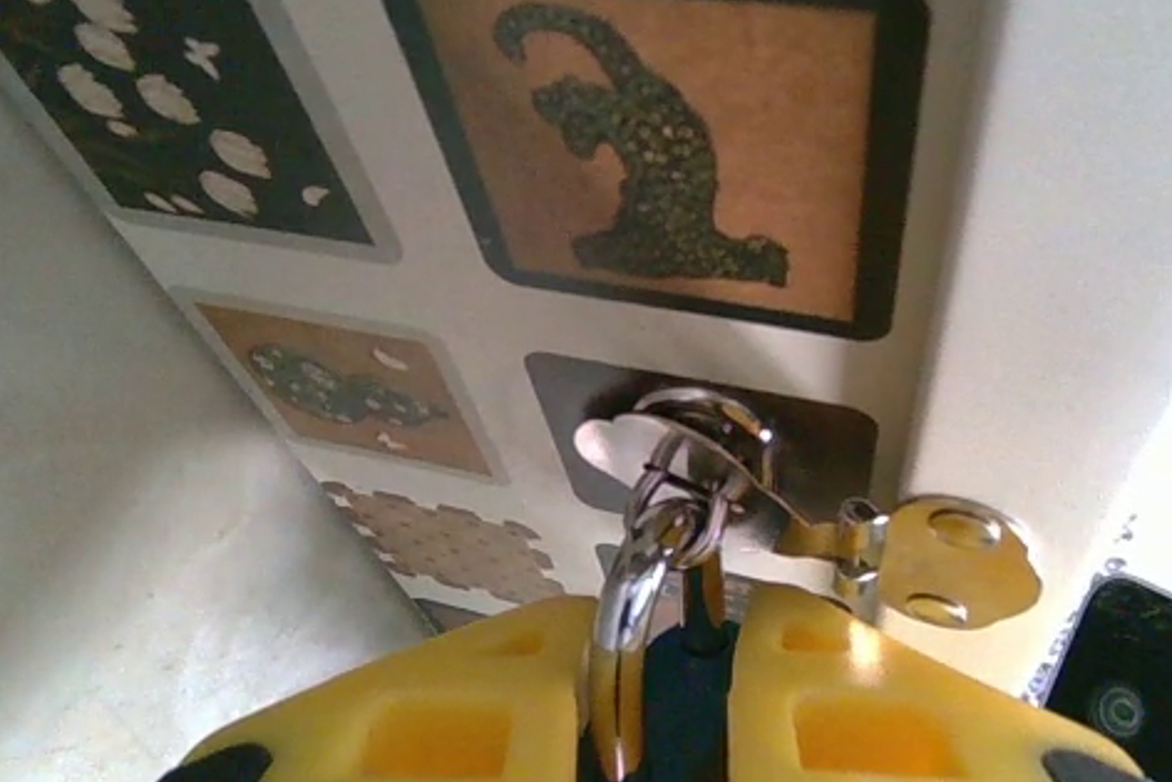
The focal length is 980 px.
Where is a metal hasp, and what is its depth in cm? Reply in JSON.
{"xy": [939, 559], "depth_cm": 7.9}
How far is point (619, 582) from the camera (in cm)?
7.2
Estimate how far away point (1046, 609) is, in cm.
8.1
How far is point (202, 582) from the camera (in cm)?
10.8
